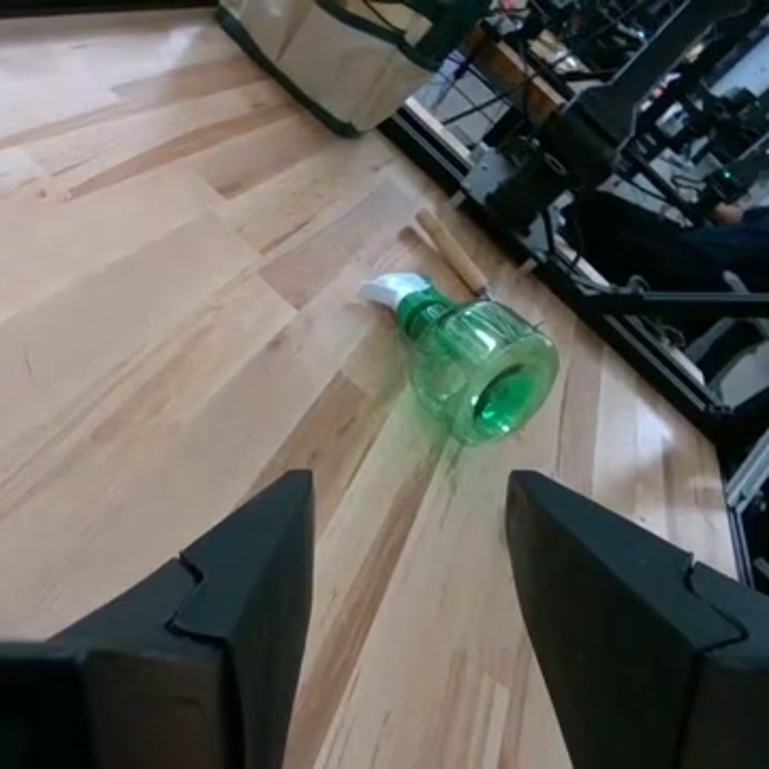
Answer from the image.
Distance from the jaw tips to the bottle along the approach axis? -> About 30.7 cm
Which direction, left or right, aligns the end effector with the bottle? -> Right
